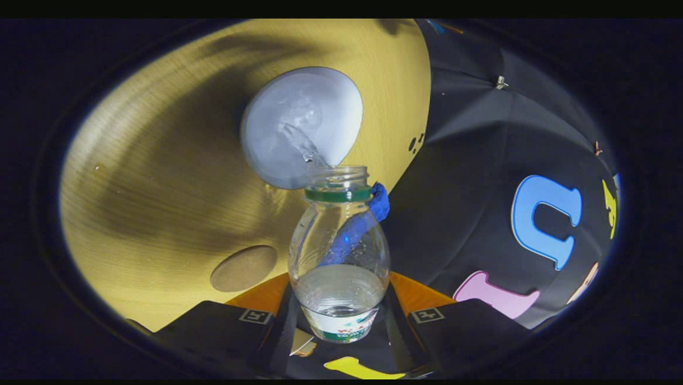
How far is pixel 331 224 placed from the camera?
0.311 feet

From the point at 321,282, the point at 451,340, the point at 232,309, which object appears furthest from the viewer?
the point at 321,282

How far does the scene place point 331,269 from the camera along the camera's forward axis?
9.2cm

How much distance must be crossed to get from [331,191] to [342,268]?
45 millimetres

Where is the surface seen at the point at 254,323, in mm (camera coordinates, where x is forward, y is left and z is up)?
(60, 38, -64)

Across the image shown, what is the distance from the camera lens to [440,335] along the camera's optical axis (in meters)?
0.05

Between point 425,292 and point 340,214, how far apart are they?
0.08 metres

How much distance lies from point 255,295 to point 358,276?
63mm

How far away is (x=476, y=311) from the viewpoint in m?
0.06

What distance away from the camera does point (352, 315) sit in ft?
0.30

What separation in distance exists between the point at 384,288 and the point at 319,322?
2.00 inches

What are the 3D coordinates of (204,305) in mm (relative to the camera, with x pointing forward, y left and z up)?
(64, 72, -63)

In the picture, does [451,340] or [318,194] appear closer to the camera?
[451,340]

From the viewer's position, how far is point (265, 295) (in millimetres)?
94

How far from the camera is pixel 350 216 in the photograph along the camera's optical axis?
0.10 metres

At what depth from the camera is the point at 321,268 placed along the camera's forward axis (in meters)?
0.09

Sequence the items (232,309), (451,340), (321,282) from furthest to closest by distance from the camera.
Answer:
(321,282), (232,309), (451,340)

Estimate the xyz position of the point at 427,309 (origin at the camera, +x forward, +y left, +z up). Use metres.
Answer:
(0.072, -0.044, -0.063)

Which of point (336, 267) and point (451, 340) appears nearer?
point (451, 340)

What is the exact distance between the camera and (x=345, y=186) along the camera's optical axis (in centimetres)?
9.3

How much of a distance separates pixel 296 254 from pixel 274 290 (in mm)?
34

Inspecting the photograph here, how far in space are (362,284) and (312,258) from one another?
0.106 feet
